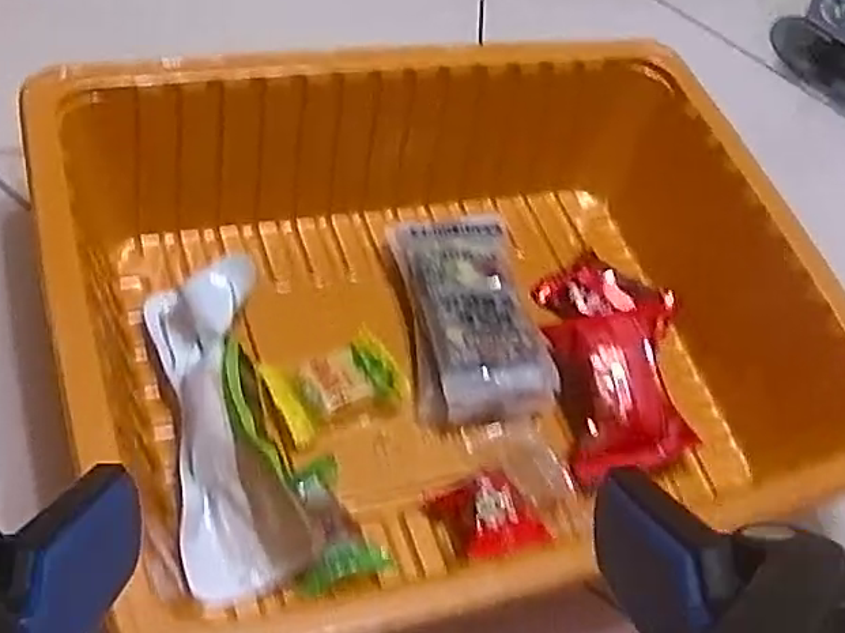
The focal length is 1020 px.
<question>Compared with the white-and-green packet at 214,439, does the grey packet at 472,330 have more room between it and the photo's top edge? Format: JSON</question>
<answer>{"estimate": "no"}</answer>
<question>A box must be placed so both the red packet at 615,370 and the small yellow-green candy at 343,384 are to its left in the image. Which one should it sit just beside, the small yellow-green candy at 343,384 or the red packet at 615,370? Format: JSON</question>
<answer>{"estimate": "the red packet"}</answer>
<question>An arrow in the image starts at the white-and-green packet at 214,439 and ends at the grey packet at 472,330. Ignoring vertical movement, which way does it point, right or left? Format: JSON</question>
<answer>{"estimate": "right"}</answer>
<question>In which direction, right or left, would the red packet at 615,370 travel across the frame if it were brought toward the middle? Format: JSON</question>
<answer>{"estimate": "left"}</answer>
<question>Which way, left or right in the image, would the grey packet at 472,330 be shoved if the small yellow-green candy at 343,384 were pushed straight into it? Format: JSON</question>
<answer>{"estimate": "right"}</answer>
